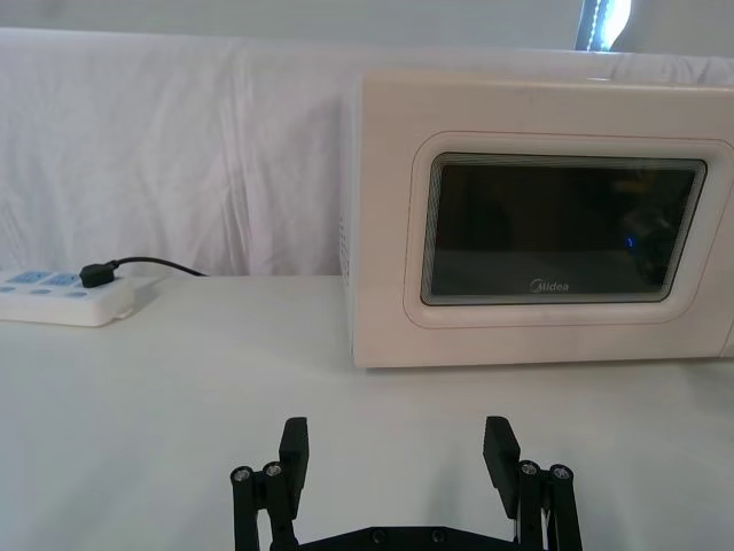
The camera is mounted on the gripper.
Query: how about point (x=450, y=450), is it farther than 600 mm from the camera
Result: nope
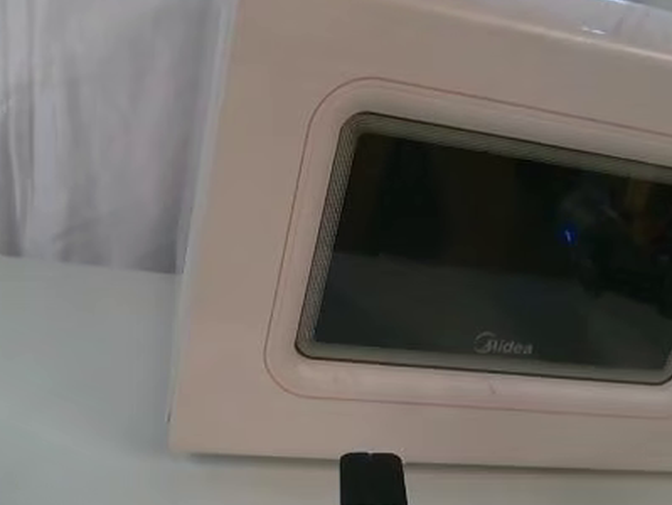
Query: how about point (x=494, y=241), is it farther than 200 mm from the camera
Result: yep
